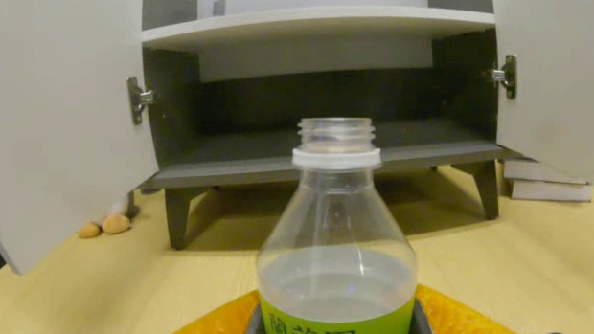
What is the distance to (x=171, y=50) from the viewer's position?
404 millimetres

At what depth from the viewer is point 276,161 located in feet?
1.183

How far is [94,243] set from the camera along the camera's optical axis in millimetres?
433

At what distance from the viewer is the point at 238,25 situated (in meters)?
0.298

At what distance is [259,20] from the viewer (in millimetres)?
294

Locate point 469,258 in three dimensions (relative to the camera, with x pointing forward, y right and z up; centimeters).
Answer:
(31.9, 20.8, -13.3)

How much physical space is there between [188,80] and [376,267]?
48.8 cm

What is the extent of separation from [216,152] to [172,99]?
0.375ft

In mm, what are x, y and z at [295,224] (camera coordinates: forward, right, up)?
(101, -1, -22)

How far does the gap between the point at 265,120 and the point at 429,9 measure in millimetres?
370

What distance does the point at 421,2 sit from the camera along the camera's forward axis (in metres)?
0.520

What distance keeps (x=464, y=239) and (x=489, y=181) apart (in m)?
0.098

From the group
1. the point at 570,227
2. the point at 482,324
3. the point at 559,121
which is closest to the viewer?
the point at 482,324

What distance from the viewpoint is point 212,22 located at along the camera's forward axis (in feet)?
0.974

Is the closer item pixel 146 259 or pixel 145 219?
pixel 146 259

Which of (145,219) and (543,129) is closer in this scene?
(543,129)

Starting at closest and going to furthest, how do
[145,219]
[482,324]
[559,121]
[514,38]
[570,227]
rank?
[482,324] → [559,121] → [514,38] → [570,227] → [145,219]

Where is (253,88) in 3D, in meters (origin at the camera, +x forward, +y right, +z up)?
(0.547, -0.084, 0.163)

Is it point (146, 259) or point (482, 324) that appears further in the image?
point (146, 259)

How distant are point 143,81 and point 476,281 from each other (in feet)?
1.553

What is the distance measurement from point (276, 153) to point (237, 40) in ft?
0.686

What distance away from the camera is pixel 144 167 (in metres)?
0.333

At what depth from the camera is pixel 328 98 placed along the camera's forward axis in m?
0.552
